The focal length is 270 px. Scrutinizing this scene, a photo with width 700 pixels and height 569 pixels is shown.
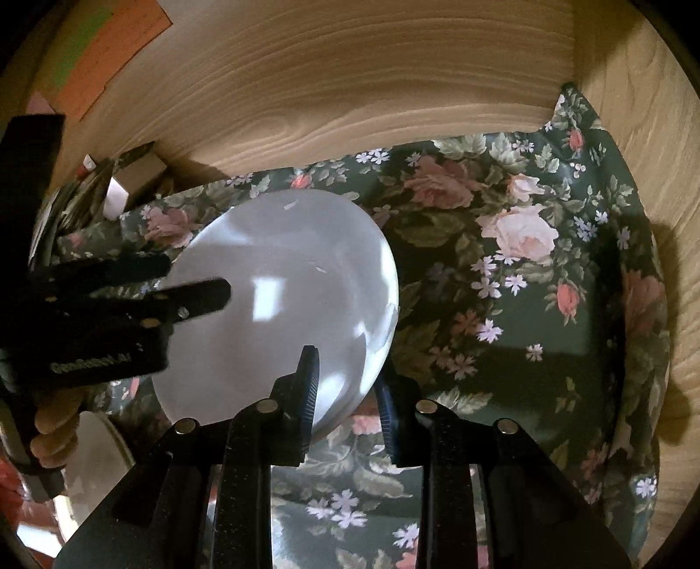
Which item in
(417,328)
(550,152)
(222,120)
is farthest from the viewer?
(222,120)

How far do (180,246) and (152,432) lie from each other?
0.190 metres

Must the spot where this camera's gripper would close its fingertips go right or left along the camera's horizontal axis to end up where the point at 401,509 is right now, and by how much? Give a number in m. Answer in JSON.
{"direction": "right", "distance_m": 0.026}

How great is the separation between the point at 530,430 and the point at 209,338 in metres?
0.190

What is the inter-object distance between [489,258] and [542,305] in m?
0.044

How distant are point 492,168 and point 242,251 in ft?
0.673

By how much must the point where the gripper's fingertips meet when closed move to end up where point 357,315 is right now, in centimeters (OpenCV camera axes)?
(0.6, -2.4, 0.8)

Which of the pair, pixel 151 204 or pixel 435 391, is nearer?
pixel 435 391

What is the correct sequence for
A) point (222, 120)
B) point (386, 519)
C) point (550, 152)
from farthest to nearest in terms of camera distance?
1. point (222, 120)
2. point (550, 152)
3. point (386, 519)

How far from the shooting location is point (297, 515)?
4.03 inches

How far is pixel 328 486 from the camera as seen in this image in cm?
11.1

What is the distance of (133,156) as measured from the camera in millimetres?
217

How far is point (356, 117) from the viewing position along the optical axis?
0.665 ft

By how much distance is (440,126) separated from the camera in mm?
196

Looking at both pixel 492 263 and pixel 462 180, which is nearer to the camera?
pixel 492 263

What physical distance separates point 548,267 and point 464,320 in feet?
0.215

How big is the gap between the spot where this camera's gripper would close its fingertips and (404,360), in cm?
3.1

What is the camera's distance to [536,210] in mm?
151

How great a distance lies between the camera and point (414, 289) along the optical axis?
0.502 ft

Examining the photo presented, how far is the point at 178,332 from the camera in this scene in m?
0.151

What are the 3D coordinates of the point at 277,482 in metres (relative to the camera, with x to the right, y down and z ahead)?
(-0.036, 0.105, 0.118)

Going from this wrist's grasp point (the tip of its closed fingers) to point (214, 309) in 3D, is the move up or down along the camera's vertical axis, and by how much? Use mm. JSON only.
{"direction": "up", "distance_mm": 26}

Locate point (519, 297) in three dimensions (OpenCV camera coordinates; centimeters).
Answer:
(9.7, 0.4, 12.6)

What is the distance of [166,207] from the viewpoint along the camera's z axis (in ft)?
0.738

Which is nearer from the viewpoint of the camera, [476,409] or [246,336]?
[476,409]

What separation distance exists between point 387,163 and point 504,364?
190 millimetres

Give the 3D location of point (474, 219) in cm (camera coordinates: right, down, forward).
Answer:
(9.0, -4.9, 16.6)
